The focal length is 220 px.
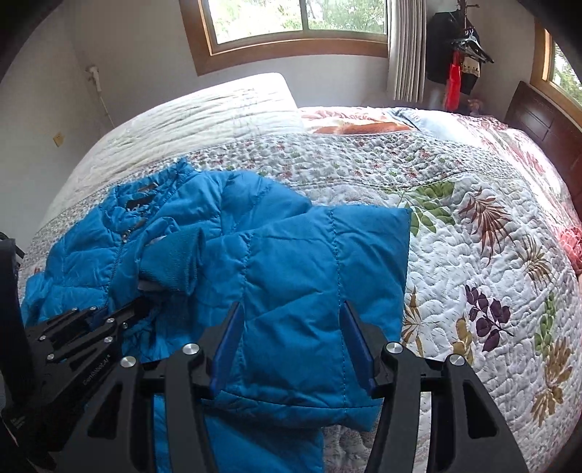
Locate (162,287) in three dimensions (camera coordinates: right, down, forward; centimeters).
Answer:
(-9.3, 2.9, 14.0)

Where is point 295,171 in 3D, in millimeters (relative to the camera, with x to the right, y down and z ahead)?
(7, -103, 291)

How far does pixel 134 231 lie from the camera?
249 millimetres

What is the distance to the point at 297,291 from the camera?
0.438ft

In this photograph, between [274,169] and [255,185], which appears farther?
[274,169]

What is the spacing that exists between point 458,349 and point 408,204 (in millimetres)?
197

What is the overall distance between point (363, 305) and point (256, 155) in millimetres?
279

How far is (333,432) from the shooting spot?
12.4cm

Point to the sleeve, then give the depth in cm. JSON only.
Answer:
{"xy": [320, 262], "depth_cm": 14.1}

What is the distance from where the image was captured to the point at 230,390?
0.383 feet

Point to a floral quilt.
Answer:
(490, 254)

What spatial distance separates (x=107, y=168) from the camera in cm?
45.0

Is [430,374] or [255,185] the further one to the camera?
[255,185]

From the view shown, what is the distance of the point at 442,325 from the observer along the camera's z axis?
0.537 ft

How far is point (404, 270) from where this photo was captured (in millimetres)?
144

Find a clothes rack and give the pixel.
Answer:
(458, 47)

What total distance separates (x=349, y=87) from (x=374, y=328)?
6.080ft

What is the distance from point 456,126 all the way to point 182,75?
184.0 cm

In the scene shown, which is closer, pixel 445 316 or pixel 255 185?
pixel 445 316

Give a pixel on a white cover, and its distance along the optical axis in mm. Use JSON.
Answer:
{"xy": [204, 112], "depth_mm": 517}

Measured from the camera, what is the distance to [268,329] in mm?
125

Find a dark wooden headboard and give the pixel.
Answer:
(546, 120)
